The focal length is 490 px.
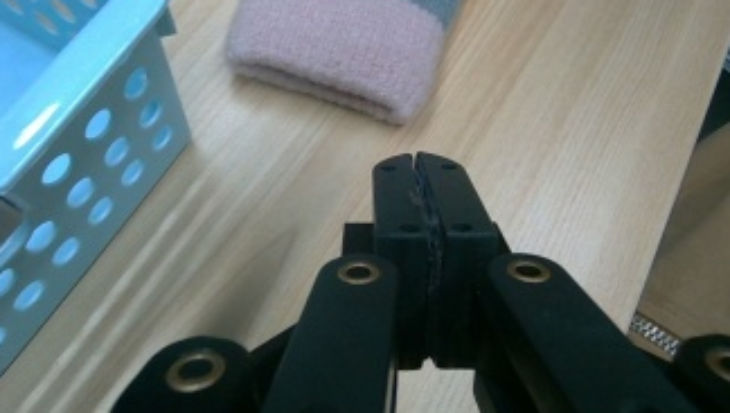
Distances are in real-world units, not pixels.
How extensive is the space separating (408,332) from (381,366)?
0.029 metres

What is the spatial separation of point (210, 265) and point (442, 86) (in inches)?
4.68

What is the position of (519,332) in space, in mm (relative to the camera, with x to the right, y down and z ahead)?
(21, 17, 65)

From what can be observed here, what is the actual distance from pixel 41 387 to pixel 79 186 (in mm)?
67

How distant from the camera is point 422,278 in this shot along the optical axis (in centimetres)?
8.6

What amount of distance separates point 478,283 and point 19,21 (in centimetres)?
19.9

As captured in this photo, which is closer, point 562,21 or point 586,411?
point 586,411

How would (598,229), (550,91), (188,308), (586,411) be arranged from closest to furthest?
1. (586,411)
2. (188,308)
3. (598,229)
4. (550,91)

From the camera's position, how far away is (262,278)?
0.564 feet

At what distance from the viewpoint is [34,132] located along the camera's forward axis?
0.096 m

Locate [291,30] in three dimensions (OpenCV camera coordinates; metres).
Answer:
(-0.028, -0.068, 0.189)

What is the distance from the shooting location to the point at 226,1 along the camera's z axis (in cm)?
21.3

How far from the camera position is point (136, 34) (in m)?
0.107

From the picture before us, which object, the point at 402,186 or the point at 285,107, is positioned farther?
the point at 285,107

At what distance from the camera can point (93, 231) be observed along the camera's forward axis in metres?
0.155

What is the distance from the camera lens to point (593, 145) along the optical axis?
0.208m

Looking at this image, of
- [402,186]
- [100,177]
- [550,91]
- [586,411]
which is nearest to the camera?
[586,411]

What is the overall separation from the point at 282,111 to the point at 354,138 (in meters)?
0.031

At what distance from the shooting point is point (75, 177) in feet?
0.431

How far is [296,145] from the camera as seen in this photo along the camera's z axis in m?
0.192

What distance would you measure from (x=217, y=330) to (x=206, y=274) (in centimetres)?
2.0

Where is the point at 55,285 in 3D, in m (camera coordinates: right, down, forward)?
(-0.095, 0.024, 0.152)
